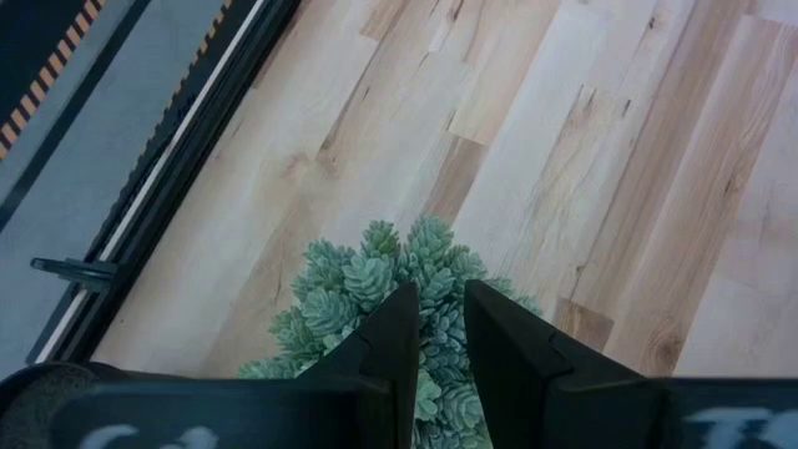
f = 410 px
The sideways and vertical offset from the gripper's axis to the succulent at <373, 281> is 2 centimetres left and 3 centimetres down.
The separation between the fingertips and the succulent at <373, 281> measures 7 centimetres.
